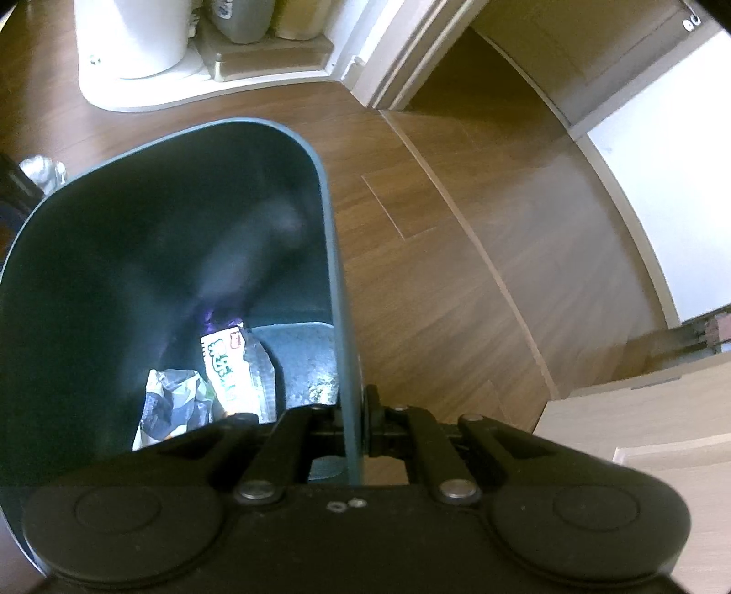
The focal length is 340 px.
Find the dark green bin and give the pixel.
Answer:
(329, 220)

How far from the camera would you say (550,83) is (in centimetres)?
129.6

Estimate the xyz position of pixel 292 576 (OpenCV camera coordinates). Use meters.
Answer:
(-0.009, 0.035, 0.035)

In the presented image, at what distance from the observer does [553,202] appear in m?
0.968

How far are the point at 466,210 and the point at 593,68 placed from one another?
4.680 ft

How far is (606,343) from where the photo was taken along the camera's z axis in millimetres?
896

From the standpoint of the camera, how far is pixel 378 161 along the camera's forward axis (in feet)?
2.177

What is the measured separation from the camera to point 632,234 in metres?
1.335

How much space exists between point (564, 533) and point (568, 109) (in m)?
2.016

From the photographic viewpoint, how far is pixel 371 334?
1.798ft

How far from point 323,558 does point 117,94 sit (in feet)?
2.606

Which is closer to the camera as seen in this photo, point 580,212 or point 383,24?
point 383,24

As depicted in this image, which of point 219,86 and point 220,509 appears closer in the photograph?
point 220,509

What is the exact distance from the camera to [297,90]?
0.634 meters

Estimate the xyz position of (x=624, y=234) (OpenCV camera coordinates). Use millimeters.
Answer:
(1323, -415, 1292)

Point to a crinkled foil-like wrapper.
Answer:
(172, 402)

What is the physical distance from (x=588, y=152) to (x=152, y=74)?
73.75 inches

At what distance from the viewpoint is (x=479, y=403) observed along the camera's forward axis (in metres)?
0.605

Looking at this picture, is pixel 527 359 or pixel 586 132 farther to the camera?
pixel 586 132
